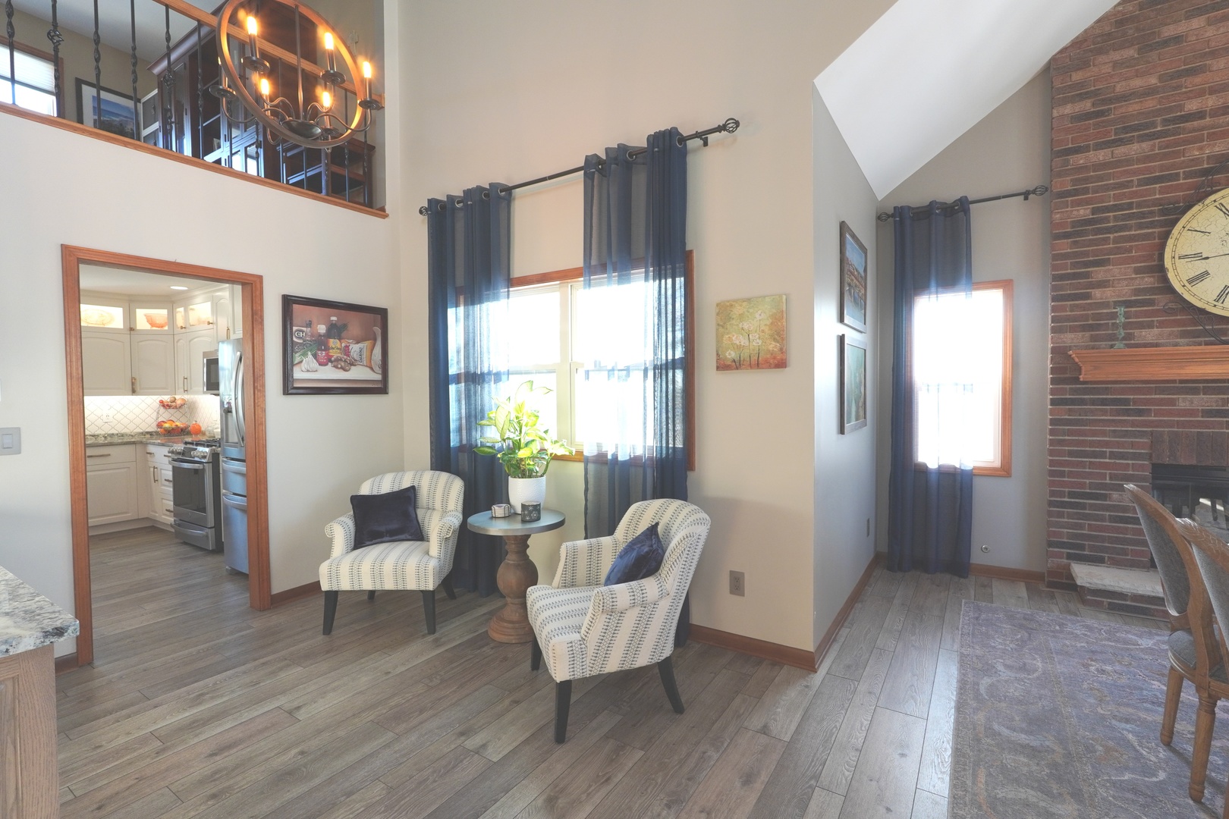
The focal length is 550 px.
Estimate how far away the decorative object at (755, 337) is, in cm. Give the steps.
Edge pixels: (751, 297), (751, 369)
Real span ≈ 36.0 cm
Apparent span = 369 - 297 = 72 px
Distance from the camera = focal length * real span / apparent span = 550 * 36.0 / 72 = 275.0 cm
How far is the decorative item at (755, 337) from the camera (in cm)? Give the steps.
Edge pixels: (751, 297), (751, 369)
Real span ≈ 36.0 cm
Apparent span = 369 - 297 = 72 px
Distance from the camera = focal length * real span / apparent span = 550 * 36.0 / 72 = 275.0 cm
